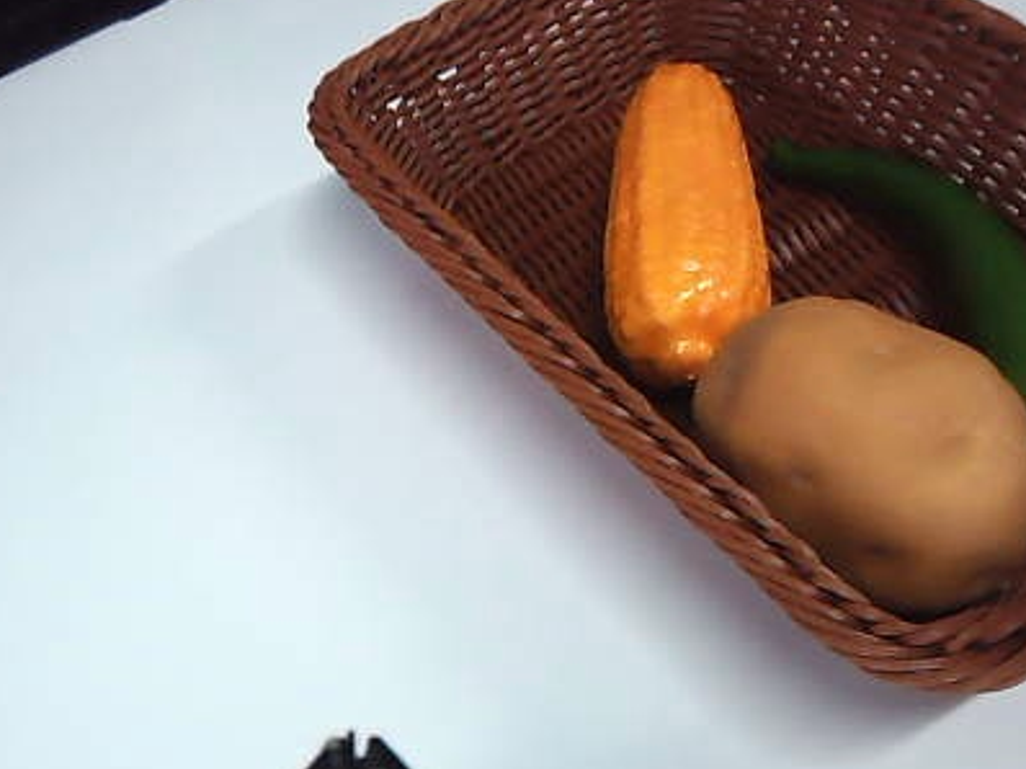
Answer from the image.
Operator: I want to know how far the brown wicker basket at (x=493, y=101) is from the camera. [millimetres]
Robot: ~426 millimetres
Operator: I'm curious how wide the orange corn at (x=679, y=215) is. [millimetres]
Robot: ~47 millimetres
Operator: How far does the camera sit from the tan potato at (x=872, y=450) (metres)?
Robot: ~0.286 metres
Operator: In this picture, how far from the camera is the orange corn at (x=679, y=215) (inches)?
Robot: ~14.0 inches
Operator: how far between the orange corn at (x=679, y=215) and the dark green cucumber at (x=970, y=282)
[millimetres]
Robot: ~90 millimetres
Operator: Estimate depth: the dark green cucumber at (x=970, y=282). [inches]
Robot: ~14.0 inches
